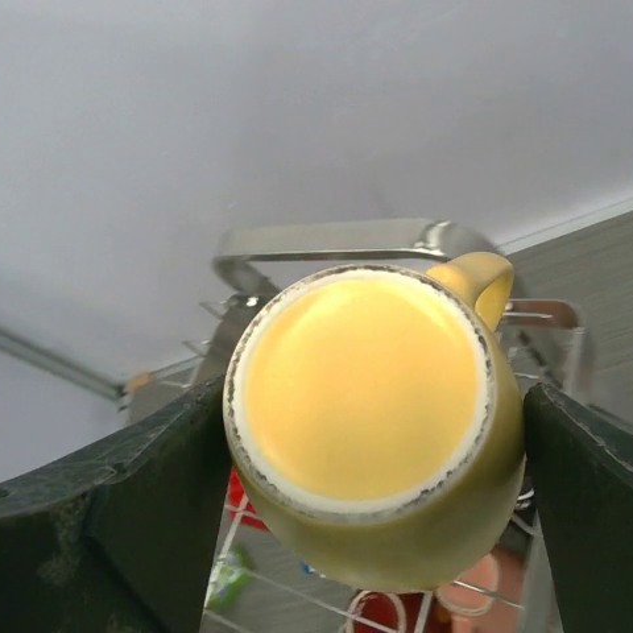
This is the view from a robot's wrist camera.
Does the yellow cup fit in 8.3cm of space side to side? Answer yes or no.
=> yes
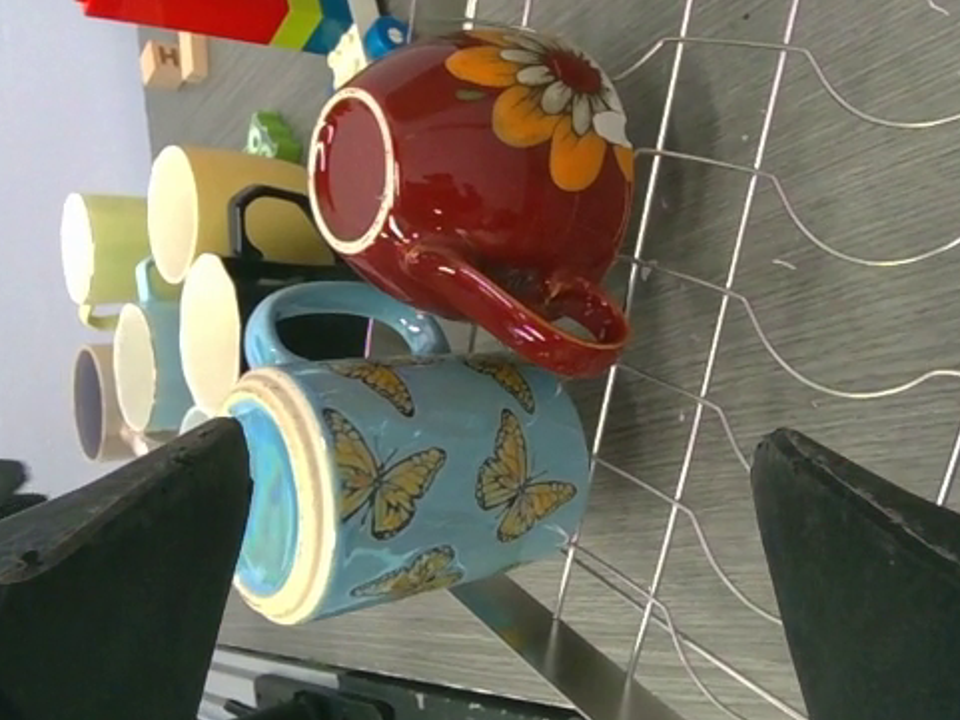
Does the red mug at column 472, row 152 fit in 20cm of space side to side? Answer yes or no.
=> yes
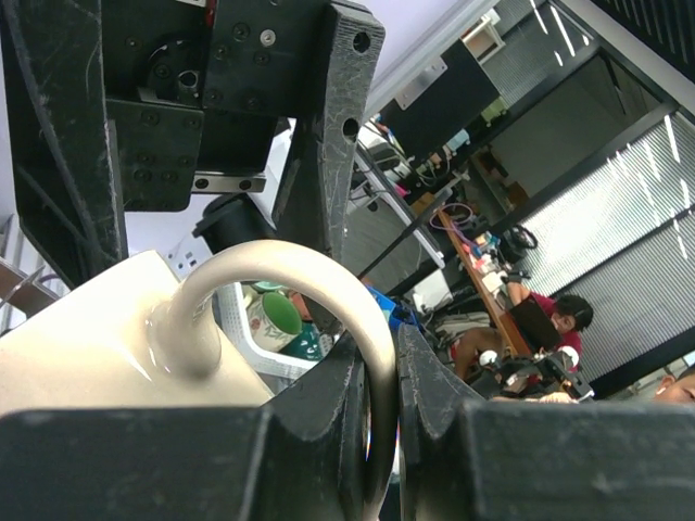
Does the cup at column 275, row 322 fit in 7.1cm of space side to side? Answer yes or no.
=> no
